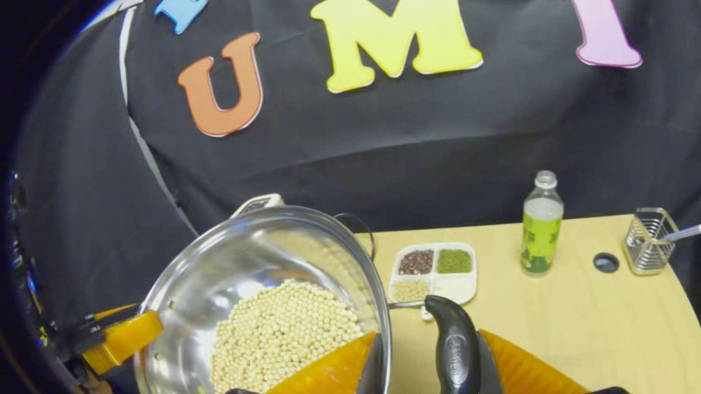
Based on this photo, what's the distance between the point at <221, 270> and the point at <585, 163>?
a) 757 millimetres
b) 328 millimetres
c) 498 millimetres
a) 757 millimetres
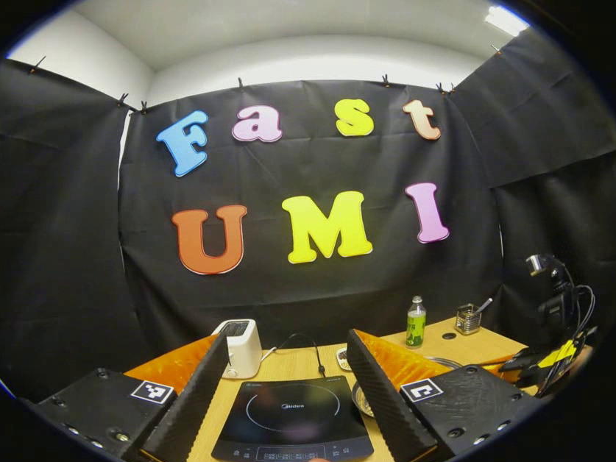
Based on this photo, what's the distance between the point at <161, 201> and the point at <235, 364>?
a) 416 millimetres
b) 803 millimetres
b) 803 millimetres
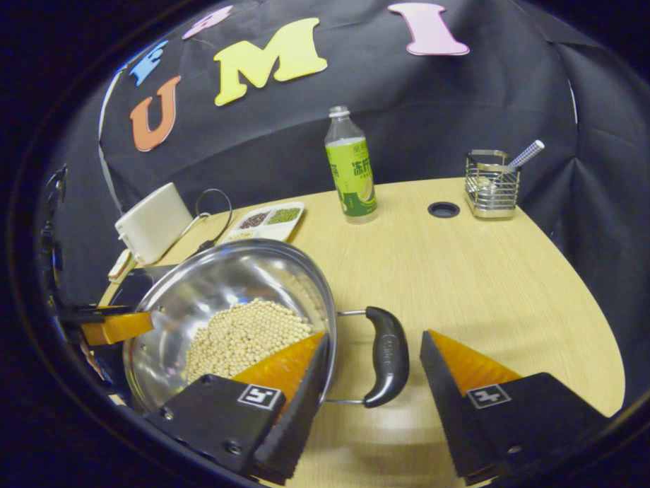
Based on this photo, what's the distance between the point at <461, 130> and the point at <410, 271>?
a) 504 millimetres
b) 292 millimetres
a) 504 millimetres
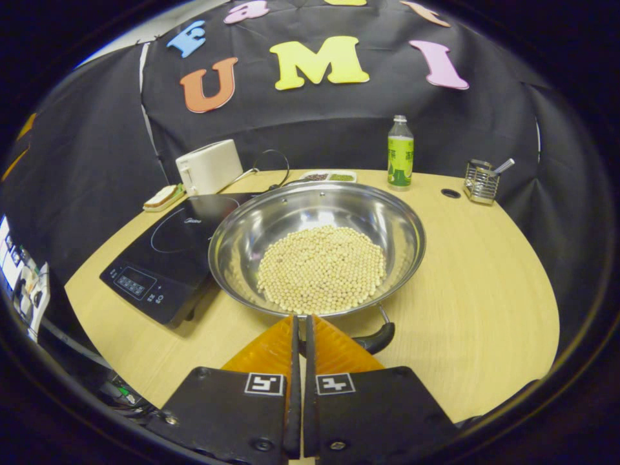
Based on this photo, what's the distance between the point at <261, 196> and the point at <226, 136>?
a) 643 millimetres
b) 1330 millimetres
a) 643 millimetres
